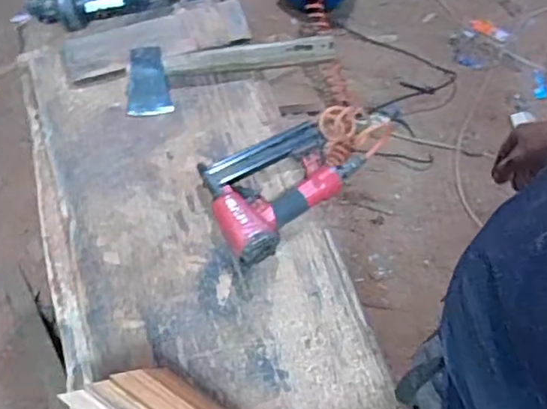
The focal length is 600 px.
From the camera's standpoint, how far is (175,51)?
40.16 inches

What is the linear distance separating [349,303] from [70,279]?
1.347 ft

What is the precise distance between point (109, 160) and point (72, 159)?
60mm

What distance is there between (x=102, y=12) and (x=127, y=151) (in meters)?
0.305

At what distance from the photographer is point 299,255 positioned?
2.902 ft

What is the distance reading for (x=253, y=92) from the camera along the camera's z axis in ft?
3.330

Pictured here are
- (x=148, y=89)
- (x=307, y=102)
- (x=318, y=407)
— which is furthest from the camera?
(x=307, y=102)

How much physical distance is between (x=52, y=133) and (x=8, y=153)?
3.698 ft

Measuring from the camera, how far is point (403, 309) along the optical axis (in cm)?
156.3

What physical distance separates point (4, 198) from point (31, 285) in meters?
0.369

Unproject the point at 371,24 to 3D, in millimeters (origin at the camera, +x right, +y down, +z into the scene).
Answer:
(350, -647, 2145)

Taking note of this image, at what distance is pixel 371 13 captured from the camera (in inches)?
86.05

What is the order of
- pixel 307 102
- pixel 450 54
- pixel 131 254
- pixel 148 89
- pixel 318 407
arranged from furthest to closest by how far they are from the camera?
pixel 450 54
pixel 307 102
pixel 148 89
pixel 131 254
pixel 318 407

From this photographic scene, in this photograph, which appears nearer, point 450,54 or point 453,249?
point 453,249

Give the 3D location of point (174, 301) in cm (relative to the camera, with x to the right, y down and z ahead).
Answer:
(-14.2, 13.9, 85.6)

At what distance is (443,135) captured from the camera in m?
1.805

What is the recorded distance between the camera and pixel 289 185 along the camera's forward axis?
95.2 cm

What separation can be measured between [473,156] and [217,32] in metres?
1.012

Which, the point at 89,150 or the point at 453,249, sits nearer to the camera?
the point at 89,150

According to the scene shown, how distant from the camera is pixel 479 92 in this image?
1.949m

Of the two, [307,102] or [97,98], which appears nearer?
[97,98]

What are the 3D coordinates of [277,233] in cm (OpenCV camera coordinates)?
(0.5, 4.1, 85.1)

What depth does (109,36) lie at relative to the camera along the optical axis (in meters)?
1.045
